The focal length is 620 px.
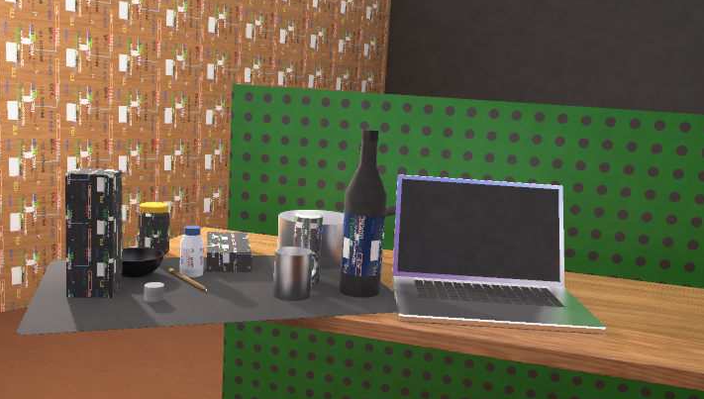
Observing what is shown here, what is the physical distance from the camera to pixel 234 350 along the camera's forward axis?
1832 mm

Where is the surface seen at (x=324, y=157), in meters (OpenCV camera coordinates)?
(-0.075, -0.113, 1.677)

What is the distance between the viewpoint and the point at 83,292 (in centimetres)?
102.9

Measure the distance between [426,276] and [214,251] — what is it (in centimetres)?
42.2

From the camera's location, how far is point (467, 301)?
3.591 ft

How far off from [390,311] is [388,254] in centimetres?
40.1

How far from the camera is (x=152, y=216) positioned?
1.29m

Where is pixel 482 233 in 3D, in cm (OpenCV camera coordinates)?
(26.7, 6.9, 125.1)

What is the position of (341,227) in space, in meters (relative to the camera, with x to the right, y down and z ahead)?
(-0.022, 0.058, 1.292)

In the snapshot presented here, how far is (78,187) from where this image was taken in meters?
1.00

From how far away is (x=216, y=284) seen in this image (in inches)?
44.97

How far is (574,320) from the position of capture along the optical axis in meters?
1.03

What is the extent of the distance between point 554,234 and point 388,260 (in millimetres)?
368

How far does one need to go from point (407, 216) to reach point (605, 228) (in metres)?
0.57

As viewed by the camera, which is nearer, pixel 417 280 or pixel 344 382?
pixel 417 280

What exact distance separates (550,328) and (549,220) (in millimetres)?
318

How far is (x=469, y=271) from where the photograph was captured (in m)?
1.23

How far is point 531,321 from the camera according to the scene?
3.313 ft

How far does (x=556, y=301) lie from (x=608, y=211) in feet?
1.58
